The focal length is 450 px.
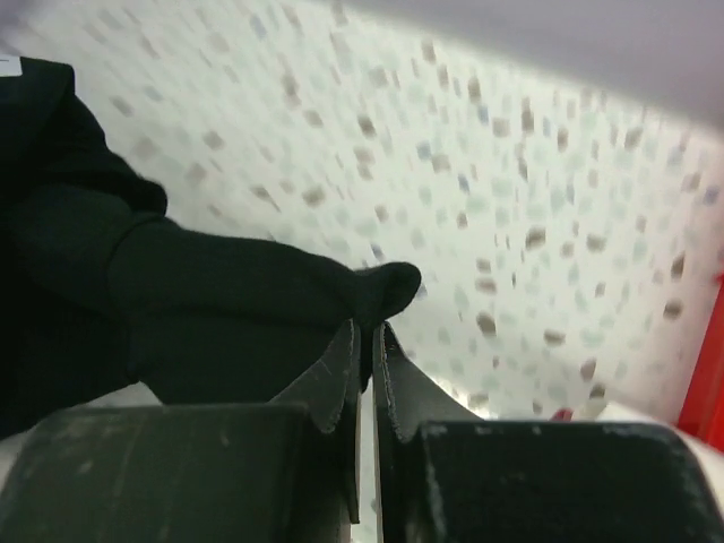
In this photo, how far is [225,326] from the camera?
0.204m

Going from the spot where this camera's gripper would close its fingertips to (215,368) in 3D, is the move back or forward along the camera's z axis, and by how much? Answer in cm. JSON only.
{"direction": "forward", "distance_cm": 5.3}

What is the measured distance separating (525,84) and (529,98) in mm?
21

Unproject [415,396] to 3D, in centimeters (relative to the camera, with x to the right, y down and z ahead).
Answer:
(0.8, 2.2, 8.4)

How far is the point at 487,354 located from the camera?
0.406 metres

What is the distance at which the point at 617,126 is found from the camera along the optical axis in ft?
1.564

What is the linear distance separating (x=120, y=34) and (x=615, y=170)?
0.618 metres

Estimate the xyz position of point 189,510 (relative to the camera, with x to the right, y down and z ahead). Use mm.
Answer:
(-12, 16, 30)

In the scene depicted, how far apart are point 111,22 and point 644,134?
662 mm

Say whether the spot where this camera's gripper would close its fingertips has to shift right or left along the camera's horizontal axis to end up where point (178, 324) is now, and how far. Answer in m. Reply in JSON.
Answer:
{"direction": "left", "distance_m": 0.089}

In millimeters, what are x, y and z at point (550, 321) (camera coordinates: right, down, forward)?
(167, 40, 412)

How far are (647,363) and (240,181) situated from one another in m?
0.438

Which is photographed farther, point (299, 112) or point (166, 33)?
point (166, 33)

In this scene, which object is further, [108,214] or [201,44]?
[201,44]

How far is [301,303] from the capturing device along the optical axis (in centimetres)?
19.4

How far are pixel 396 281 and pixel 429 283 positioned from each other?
0.868 feet

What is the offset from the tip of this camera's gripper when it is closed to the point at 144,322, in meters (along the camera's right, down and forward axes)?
(-0.107, 0.003, 0.062)

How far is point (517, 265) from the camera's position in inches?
17.01

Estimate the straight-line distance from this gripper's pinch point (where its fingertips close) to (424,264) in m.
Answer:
0.295

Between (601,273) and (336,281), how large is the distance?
335 millimetres

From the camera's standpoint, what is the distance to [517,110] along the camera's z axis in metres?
0.491

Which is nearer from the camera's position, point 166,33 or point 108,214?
point 108,214

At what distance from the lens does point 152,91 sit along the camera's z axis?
20.83 inches

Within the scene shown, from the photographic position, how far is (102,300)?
21.6 cm

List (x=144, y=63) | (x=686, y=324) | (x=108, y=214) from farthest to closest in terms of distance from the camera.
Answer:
(x=144, y=63) > (x=686, y=324) > (x=108, y=214)

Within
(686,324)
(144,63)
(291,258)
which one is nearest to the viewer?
(291,258)

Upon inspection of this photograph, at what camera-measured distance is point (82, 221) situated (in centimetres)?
21.9
